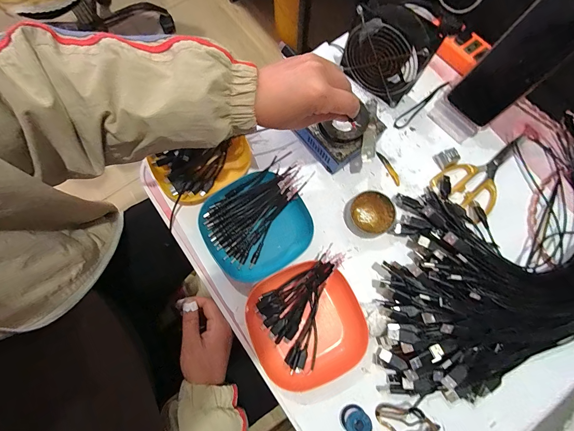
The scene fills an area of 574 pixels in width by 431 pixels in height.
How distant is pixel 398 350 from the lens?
38.4 centimetres

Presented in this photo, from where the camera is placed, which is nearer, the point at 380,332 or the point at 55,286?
the point at 55,286

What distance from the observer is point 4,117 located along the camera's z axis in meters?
0.230

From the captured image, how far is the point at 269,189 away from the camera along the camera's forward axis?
0.415 metres

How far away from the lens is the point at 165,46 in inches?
11.13

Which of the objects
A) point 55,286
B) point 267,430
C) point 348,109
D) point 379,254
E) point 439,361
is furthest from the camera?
point 267,430

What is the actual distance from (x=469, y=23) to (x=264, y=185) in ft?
1.386

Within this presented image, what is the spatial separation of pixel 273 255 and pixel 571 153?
480 mm

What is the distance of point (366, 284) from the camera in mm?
411

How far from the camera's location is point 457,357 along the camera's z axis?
356 millimetres

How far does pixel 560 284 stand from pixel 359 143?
30.2 centimetres

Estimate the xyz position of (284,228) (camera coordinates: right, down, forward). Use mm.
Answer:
(-5, 19, 424)

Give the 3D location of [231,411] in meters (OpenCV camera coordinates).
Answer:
(-0.066, 0.227, 0.342)

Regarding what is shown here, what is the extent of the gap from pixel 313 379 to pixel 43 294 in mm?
297

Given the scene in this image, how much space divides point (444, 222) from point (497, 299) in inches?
4.28

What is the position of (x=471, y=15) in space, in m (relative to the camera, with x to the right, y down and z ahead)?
(0.287, -0.313, 0.478)

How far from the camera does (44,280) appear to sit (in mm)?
238

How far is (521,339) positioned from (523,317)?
0.095ft

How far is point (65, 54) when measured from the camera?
25.5 cm

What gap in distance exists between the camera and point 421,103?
1.636 ft

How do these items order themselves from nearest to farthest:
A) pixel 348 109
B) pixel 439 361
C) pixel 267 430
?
pixel 348 109, pixel 439 361, pixel 267 430

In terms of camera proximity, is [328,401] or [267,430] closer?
[328,401]

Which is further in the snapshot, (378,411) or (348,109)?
(378,411)
